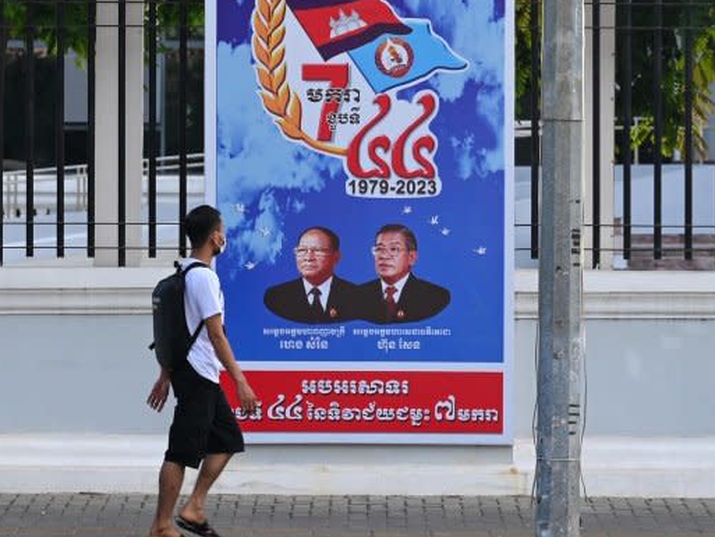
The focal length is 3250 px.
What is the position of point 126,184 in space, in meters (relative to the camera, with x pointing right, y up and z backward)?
(-1.53, 0.55, -21.51)

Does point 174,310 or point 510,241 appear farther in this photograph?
point 510,241

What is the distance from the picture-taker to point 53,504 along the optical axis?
59.7ft

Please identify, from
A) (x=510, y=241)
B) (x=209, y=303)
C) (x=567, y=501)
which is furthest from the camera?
(x=510, y=241)

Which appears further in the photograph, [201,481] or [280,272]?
[280,272]

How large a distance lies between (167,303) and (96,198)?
625 centimetres

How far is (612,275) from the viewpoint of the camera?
61.3 feet

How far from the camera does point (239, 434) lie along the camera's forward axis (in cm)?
1572

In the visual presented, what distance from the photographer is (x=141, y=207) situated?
73.4ft

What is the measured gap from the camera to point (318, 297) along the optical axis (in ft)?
61.4

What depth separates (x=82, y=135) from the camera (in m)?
40.9

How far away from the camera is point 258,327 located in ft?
61.5

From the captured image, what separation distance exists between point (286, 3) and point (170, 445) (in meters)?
3.89

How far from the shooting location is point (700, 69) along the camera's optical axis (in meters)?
26.1

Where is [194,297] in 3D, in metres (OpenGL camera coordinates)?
(-0.78, -0.14, -15.46)

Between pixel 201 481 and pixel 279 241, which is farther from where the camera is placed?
pixel 279 241

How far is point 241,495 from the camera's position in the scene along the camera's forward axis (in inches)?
738

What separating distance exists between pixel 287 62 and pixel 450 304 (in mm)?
1683

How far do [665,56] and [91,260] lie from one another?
23.5ft

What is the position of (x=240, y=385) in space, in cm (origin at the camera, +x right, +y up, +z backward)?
(-55, -55, -1521)

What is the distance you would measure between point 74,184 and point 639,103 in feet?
44.7

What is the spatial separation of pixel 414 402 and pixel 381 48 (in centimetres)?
205

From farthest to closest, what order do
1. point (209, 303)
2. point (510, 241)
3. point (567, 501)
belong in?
point (510, 241) → point (209, 303) → point (567, 501)
